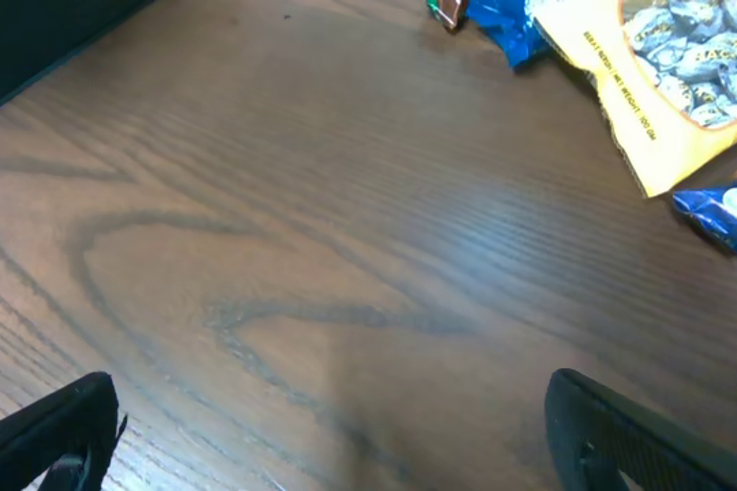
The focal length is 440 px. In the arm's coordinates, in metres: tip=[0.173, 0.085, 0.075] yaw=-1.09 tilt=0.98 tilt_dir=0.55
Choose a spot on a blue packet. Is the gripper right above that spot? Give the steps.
Blue packet: pixel (725, 210)
Where the gripper would land: (347, 452)
Gap right in the image ≈ 0.157 m
Gap up in the image ≈ 0.086 m
Image right, in the arm's axes = (cos(yaw), sin(yaw)) = (cos(-1.09), sin(-1.09)) = (0.462, -0.887)
Image up, in the arm's axes = (-sin(yaw), cos(yaw)) = (0.887, 0.462)
Move = gap right * image right + gap up * image up = 0.157 * (0.462, -0.887) + 0.086 * (0.887, 0.462) = (0.149, -0.100) m
Goal = tip + move = (0.173, 0.085) + (0.149, -0.100) = (0.322, -0.015) m
Distance to move = sqrt(0.149^2 + (-0.100)^2) = 0.179 m
Lined up (within 0.02 m)? 0.179 >= 0.02, so no
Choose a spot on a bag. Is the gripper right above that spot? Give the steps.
Bag: pixel (670, 53)
Where the gripper would land: (347, 452)
Gap right in the image ≈ 0.156 m
Gap up in the image ≈ 0.162 m
Image right, in the arm's axes = (cos(yaw), sin(yaw)) = (cos(-1.09), sin(-1.09)) = (0.462, -0.887)
Image up, in the arm's axes = (-sin(yaw), cos(yaw)) = (0.887, 0.462)
Move = gap right * image right + gap up * image up = 0.156 * (0.462, -0.887) + 0.162 * (0.887, 0.462) = (0.216, -0.064) m
Goal = tip + move = (0.173, 0.085) + (0.216, -0.064) = (0.389, 0.021) m
Distance to move = sqrt(0.216^2 + (-0.064)^2) = 0.225 m
Lined up (within 0.02 m)? 0.225 >= 0.02, so no
